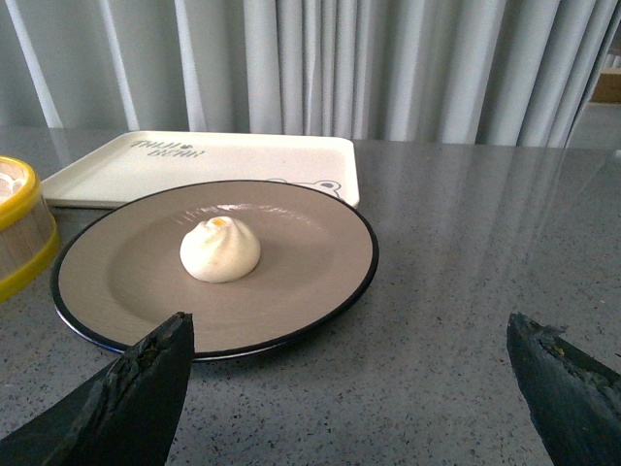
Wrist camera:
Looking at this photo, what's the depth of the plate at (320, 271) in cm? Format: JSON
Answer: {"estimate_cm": 29}
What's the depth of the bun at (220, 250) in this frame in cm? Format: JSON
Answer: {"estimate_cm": 27}
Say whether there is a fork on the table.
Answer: No, there is no fork in view on the table.
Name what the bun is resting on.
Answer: The round dark-rimmed plate.
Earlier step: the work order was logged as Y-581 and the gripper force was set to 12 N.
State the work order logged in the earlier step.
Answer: The work order was logged as Y-581.
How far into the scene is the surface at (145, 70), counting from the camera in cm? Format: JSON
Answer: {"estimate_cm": 66}
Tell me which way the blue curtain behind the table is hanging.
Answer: The curtain behind the table is white or pale grey, not blue, and it hangs straight down in vertical folds.
